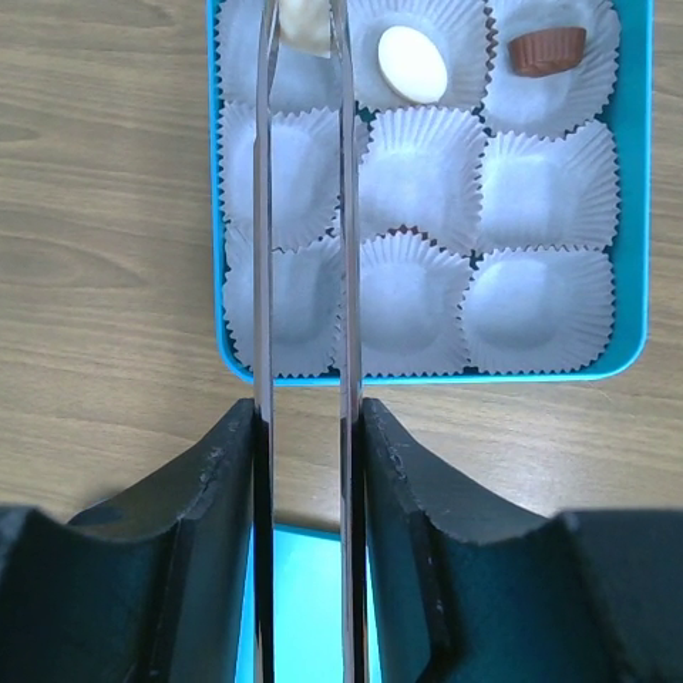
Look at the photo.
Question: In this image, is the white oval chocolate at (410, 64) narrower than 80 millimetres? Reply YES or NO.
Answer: YES

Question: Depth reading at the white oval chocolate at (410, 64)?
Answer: 258 millimetres

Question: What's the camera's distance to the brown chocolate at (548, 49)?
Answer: 256 millimetres

